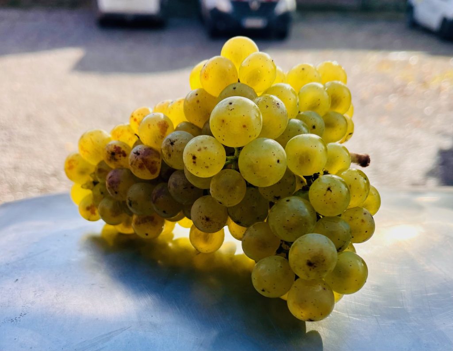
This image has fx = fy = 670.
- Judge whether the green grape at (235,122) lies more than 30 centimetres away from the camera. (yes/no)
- No.
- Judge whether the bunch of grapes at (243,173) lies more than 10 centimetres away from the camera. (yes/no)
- Yes.
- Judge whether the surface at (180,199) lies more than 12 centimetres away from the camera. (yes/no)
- Yes.
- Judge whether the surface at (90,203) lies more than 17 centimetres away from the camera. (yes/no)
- Yes.
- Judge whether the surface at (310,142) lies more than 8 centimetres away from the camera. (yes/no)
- Yes.
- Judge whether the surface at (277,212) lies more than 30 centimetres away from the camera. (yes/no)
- No.
